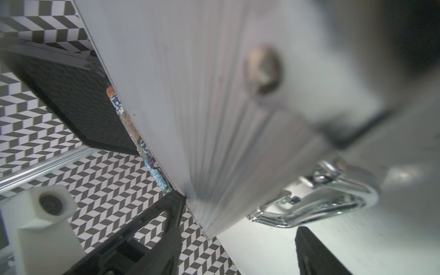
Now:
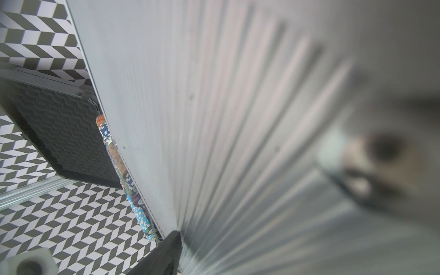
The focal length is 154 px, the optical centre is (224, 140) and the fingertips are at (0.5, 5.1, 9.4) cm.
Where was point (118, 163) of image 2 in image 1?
[132, 131]
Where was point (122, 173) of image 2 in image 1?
[136, 139]
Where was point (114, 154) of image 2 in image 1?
[127, 123]
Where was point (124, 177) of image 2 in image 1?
[139, 142]
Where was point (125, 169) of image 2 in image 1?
[138, 135]
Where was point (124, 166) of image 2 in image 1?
[137, 133]
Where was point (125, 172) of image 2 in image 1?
[139, 139]
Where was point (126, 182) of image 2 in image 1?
[140, 147]
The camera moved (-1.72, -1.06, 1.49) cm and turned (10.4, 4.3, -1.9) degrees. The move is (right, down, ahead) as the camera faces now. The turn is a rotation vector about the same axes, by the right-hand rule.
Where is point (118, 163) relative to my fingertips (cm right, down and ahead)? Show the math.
Match in image 1: (132, 131)
Lens distortion: small
Corrected for the turn = (132, 131) rotated by (-10.4, -4.3, 1.9) degrees = (115, 156)
Shift in y = 156 − 163 = -7 px, too small to triangulate
Estimated depth ≈ 25.1 cm
Right of the camera ≈ -17.3 cm
Down from the camera ≈ 3.5 cm
Offset = (right, down, depth) − fingertips = (-17.3, 3.5, 25.1) − (0.5, 5.1, 9.4) = (-17.8, -1.6, 15.7) cm
Is that point where the fingertips would close? no
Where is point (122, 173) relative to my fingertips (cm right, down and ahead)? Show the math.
Match in image 1: (136, 139)
Lens distortion: small, but non-square pixels can throw off triangulation
Estimated depth ≈ 25.3 cm
Right of the camera ≈ -16.8 cm
Down from the camera ≈ 5.0 cm
Offset = (right, down, depth) − fingertips = (-16.8, 5.0, 25.3) − (0.5, 5.1, 9.4) = (-17.3, -0.1, 15.9) cm
Is that point where the fingertips would close? no
